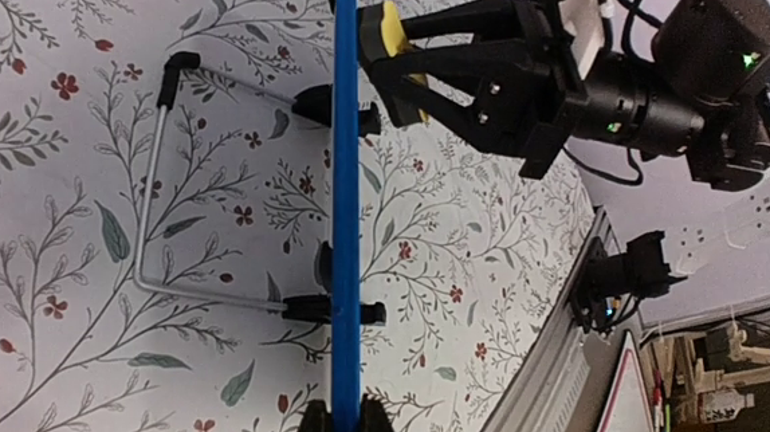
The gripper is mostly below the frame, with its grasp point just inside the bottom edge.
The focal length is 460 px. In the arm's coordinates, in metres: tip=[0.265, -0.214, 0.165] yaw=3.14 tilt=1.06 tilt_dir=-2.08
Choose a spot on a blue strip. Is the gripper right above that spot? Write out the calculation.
Blue strip: pixel (345, 101)
Going straight down, the gripper lands at: (141, 384)
Error right in the image: about -0.009 m (measured in the arm's xy plane; from this camera angle, the point appears right of the landing spot)
Error up in the image: about 0.072 m
Image right, in the arm's axes = (cos(yaw), sin(yaw)) = (cos(3.14), sin(3.14)) = (-1.000, 0.002)
Image up, in the arm's axes = (-sin(yaw), cos(yaw)) = (-0.002, -1.000)
Move = error right * image right + error up * image up = -0.009 * (-1.000, 0.002) + 0.072 * (-0.002, -1.000) = (0.009, -0.072) m
New position = tip + move = (0.265, -0.214) + (0.009, -0.072) = (0.274, -0.286) m
Distance to move = sqrt(0.009^2 + (-0.072)^2) = 0.073 m
Lined up (within 0.02 m)? 0.073 >= 0.02, so no
